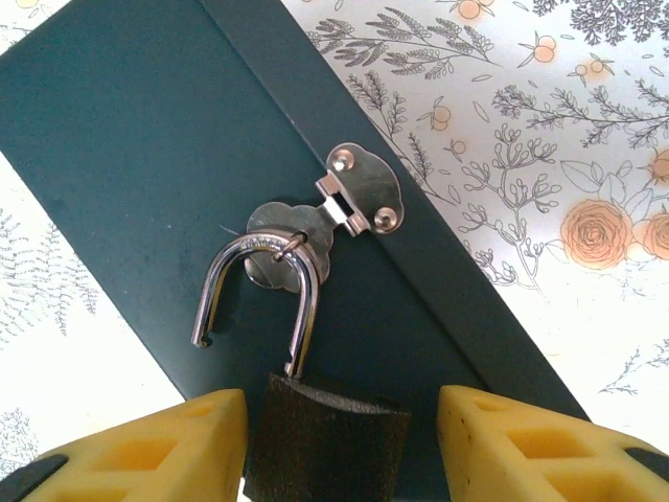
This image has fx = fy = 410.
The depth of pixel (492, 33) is 0.22 metres.
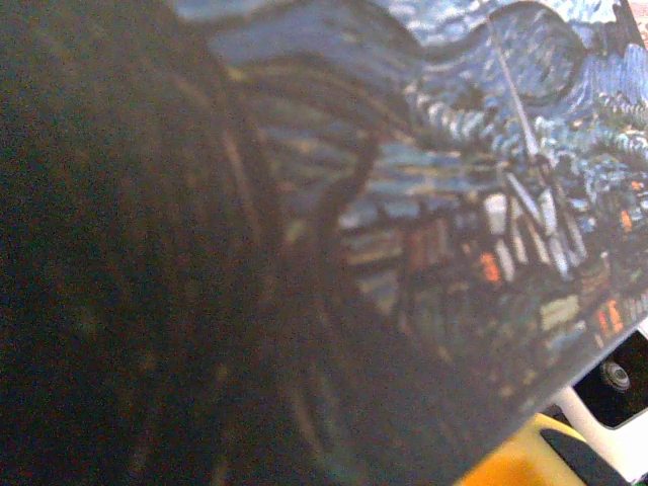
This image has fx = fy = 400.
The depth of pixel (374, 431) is 0.06 metres.
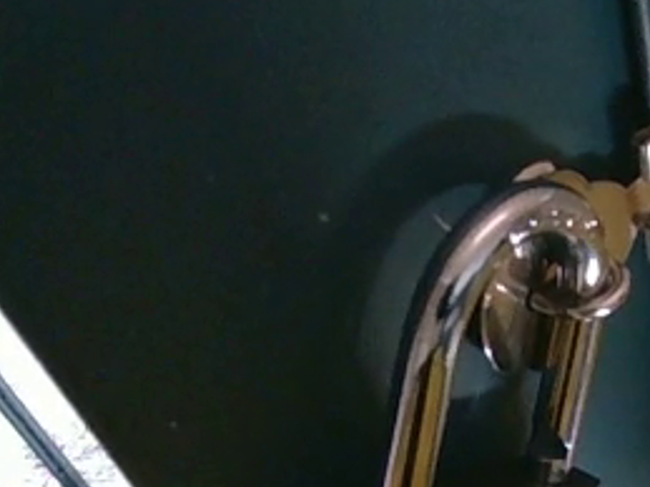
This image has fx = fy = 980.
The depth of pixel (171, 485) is 0.08 metres.
